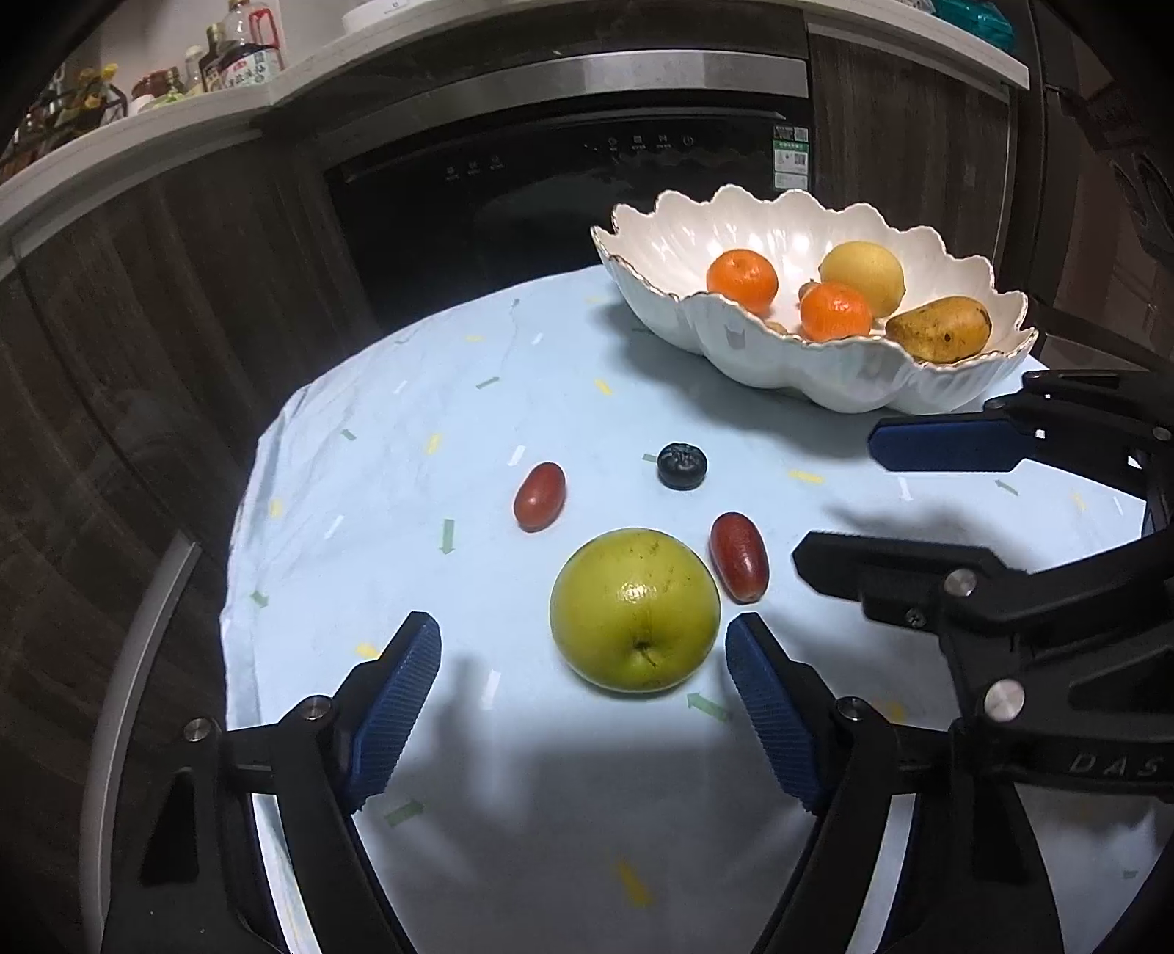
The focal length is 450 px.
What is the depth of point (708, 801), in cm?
10.5
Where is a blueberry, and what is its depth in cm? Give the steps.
Position in the image: (682, 465)
Edge pixels: (657, 466), (706, 466)
Apparent size = 706 - 657 = 49 px
Real size ≈ 2.1 cm
Depth = focal length * real size / apparent size = 450 * 2.1 / 49 = 19.3 cm
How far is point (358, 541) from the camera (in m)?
0.185
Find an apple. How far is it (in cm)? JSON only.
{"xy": [633, 601], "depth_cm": 10.9}
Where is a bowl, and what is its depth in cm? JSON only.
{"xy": [658, 256], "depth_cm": 28.0}
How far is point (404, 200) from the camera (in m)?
0.432
